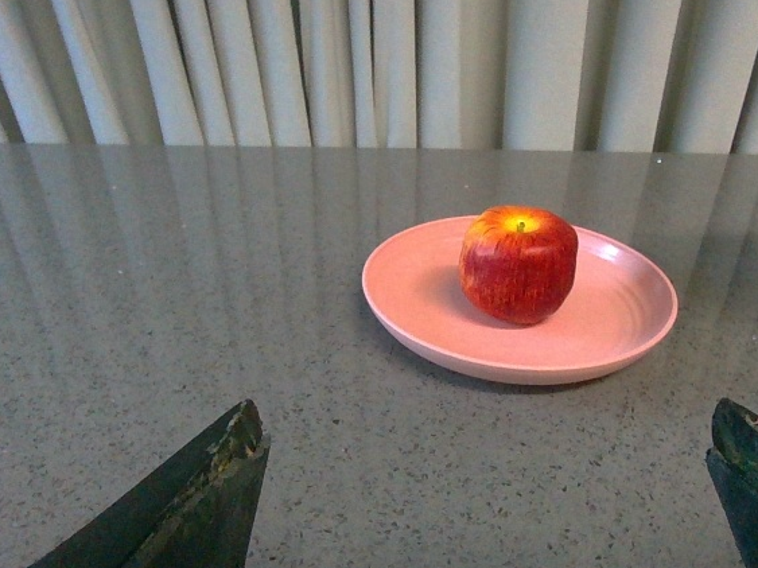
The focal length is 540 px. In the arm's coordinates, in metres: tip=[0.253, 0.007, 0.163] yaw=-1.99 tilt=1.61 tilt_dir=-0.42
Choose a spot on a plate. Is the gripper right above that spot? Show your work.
Plate: at (619, 310)
Where the gripper would land: below the picture
Gap right in the picture: about 0.119 m
Gap up in the picture: about 0.225 m
Picture right, in the arm's axes = (cos(yaw), sin(yaw)) = (cos(-1.99), sin(-1.99)) = (-0.407, -0.913)
Picture up, in the arm's axes = (-sin(yaw), cos(yaw)) = (0.913, -0.407)
Move = gap right * picture right + gap up * picture up = 0.119 * (-0.407, -0.913) + 0.225 * (0.913, -0.407) = (0.157, -0.200) m
Goal = tip + move = (0.253, 0.007) + (0.157, -0.200) = (0.410, -0.193) m
Distance to move = sqrt(0.157^2 + (-0.200)^2) = 0.254 m
Lined up (within 0.02 m)? 0.254 >= 0.02, so no
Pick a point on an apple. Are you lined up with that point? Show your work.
Apple: at (517, 259)
Where the gripper would land: below the picture
Gap right in the picture: about 0.042 m
Gap up in the picture: about 0.193 m
Picture right, in the arm's axes = (cos(yaw), sin(yaw)) = (cos(-1.99), sin(-1.99)) = (-0.407, -0.913)
Picture up, in the arm's axes = (-sin(yaw), cos(yaw)) = (0.913, -0.407)
Move = gap right * picture right + gap up * picture up = 0.042 * (-0.407, -0.913) + 0.193 * (0.913, -0.407) = (0.159, -0.117) m
Goal = tip + move = (0.253, 0.007) + (0.159, -0.117) = (0.412, -0.110) m
Distance to move = sqrt(0.159^2 + (-0.117)^2) = 0.197 m
Lined up (within 0.02 m)? 0.197 >= 0.02, so no
